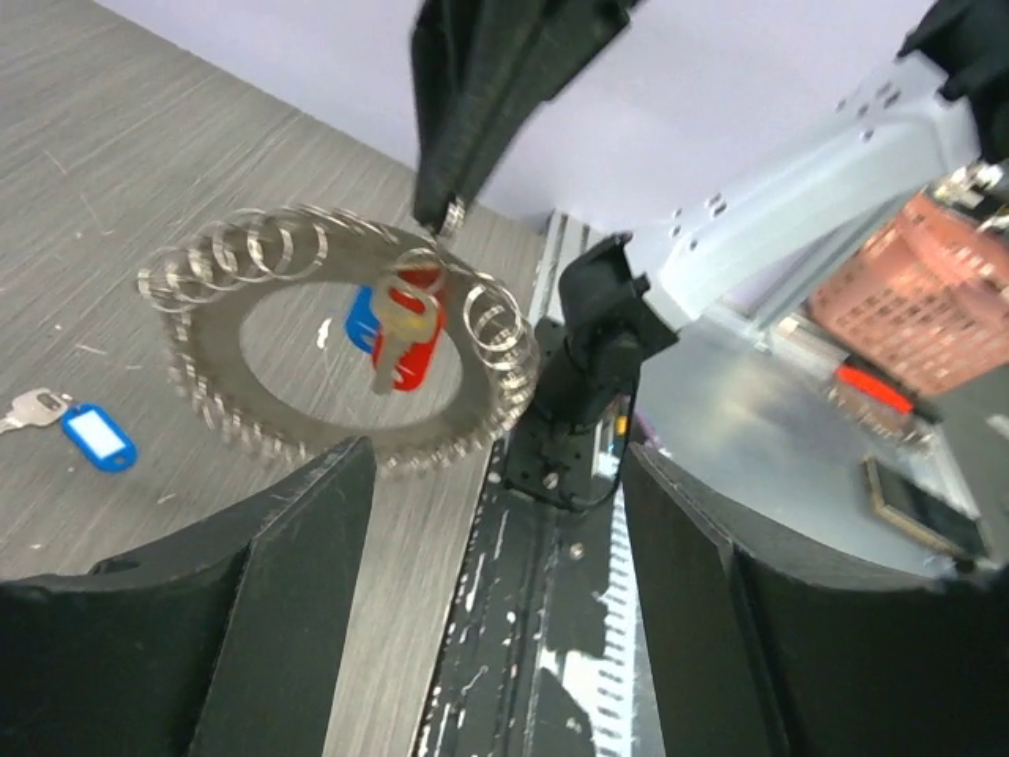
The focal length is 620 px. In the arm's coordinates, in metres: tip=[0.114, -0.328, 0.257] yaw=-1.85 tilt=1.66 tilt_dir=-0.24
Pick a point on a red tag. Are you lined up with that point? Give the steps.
Red tag: at (412, 369)
Spot straight below the gripper: (305, 727)
Error right in the image ≈ -0.013 m (as if seen from straight overhead; perspective puts the point's pixel right of the landing spot)
Error up in the image ≈ 0.067 m
Image right, in the arm's axes = (cos(yaw), sin(yaw)) = (cos(-1.85), sin(-1.85)) = (-0.276, -0.961)
Image up, in the arm's axes = (-sin(yaw), cos(yaw)) = (0.961, -0.276)
Move = error right * image right + error up * image up = -0.013 * (-0.276, -0.961) + 0.067 * (0.961, -0.276) = (0.068, -0.006) m
New position = tip + move = (0.114, -0.328) + (0.068, -0.006) = (0.182, -0.334) m
Distance to move = sqrt(0.068^2 + (-0.006)^2) = 0.068 m
Lined up (within 0.02 m)? 0.068 >= 0.02, so no
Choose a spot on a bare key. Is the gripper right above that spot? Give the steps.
Bare key: at (407, 327)
Spot straight below the gripper: (305, 727)
Error right in the image ≈ -0.020 m (as if seen from straight overhead; perspective puts the point's pixel right of the landing spot)
Error up in the image ≈ 0.067 m
Image right, in the arm's axes = (cos(yaw), sin(yaw)) = (cos(-1.85), sin(-1.85)) = (-0.276, -0.961)
Image up, in the arm's axes = (-sin(yaw), cos(yaw)) = (0.961, -0.276)
Move = error right * image right + error up * image up = -0.020 * (-0.276, -0.961) + 0.067 * (0.961, -0.276) = (0.070, 0.001) m
New position = tip + move = (0.114, -0.328) + (0.070, 0.001) = (0.184, -0.327) m
Distance to move = sqrt(0.070^2 + 0.001^2) = 0.070 m
Lined up (within 0.02 m)? 0.070 >= 0.02, so no
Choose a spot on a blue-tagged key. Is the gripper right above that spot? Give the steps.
Blue-tagged key: at (89, 426)
Spot straight below the gripper: (305, 727)
Error right in the image ≈ -0.155 m
Error up in the image ≈ 0.134 m
Image right, in the arm's axes = (cos(yaw), sin(yaw)) = (cos(-1.85), sin(-1.85)) = (-0.276, -0.961)
Image up, in the arm's axes = (-sin(yaw), cos(yaw)) = (0.961, -0.276)
Move = error right * image right + error up * image up = -0.155 * (-0.276, -0.961) + 0.134 * (0.961, -0.276) = (0.172, 0.112) m
New position = tip + move = (0.114, -0.328) + (0.172, 0.112) = (0.286, -0.216) m
Distance to move = sqrt(0.172^2 + 0.112^2) = 0.205 m
Lined up (within 0.02 m)? 0.205 >= 0.02, so no
